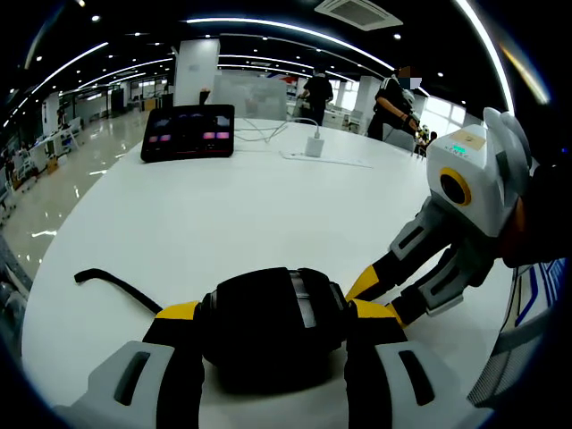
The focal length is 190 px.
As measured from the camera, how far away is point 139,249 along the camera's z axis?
0.175m

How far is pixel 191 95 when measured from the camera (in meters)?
3.366

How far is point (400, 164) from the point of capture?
0.723 metres

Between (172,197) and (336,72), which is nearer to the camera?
(172,197)

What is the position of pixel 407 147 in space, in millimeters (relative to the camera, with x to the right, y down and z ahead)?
(1071, -594, 1230)

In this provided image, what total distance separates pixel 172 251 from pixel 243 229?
9.5 cm

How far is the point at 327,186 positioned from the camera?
0.373 meters

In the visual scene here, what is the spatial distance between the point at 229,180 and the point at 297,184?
0.129 metres

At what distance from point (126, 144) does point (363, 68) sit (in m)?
6.447

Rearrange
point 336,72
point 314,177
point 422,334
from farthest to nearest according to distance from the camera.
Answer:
point 336,72, point 314,177, point 422,334

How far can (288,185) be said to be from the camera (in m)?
0.348

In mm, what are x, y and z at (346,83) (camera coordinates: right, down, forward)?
(2218, -4509, 4851)

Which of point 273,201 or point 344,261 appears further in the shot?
point 273,201

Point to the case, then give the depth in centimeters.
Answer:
(273,326), 7.2 centimeters

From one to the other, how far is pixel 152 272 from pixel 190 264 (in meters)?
0.045

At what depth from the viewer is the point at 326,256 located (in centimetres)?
22.5

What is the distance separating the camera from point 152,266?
163 mm

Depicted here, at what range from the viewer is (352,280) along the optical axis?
20.0cm
